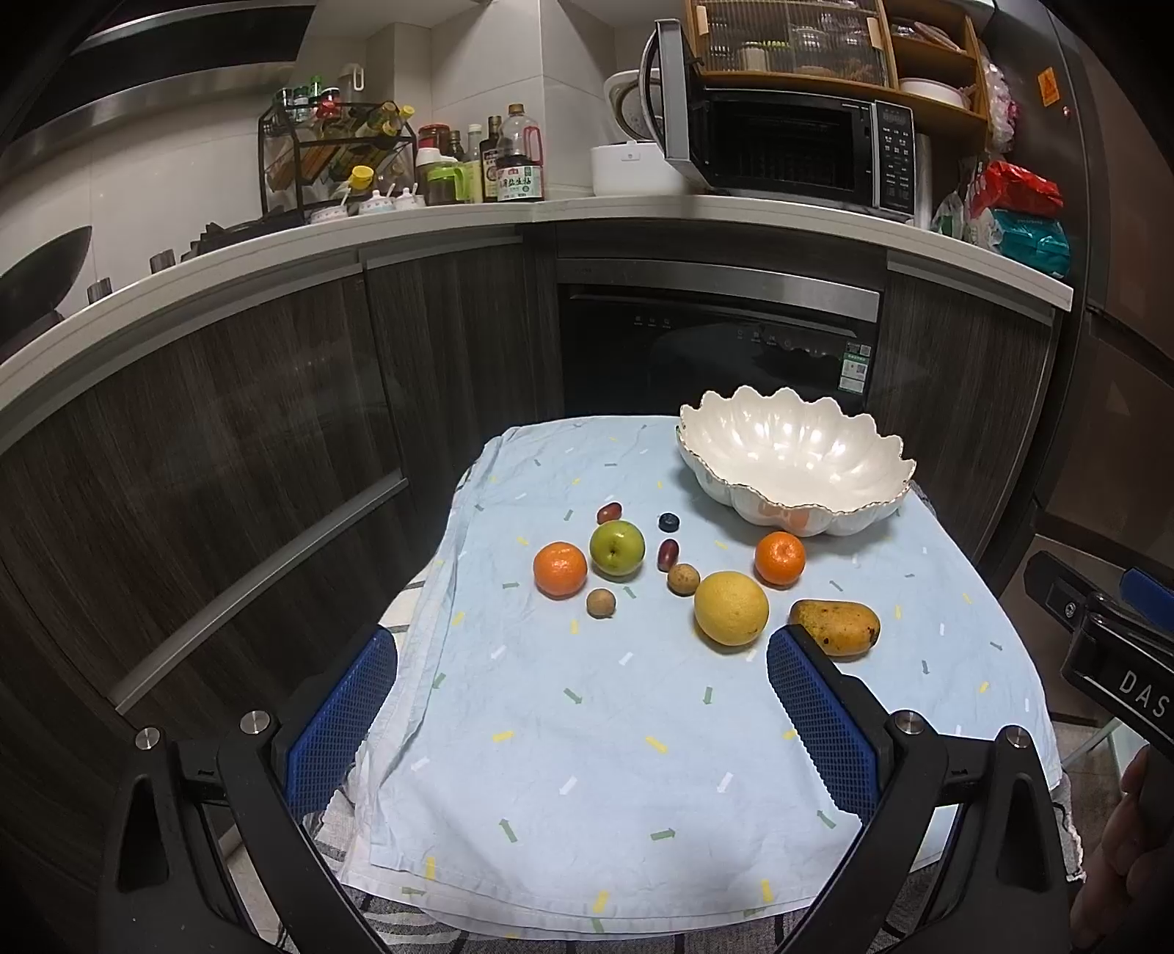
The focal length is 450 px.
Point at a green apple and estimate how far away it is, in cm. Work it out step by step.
Pixel: (617, 544)
Edges: (605, 523), (630, 573)
Size in the image = √((630 - 605)² + (573 - 523)²) = 56 px
Real size ≈ 4.7 cm
Distance from the camera = focal length × real size / size in the image = 450 × 4.7 / 56 = 37.8 cm
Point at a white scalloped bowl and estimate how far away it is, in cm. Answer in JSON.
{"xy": [805, 468], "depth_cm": 52.0}
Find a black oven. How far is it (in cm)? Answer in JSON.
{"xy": [654, 336], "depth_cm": 76.5}
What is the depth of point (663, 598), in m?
0.369
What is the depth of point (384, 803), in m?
0.216
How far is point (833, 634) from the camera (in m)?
0.286
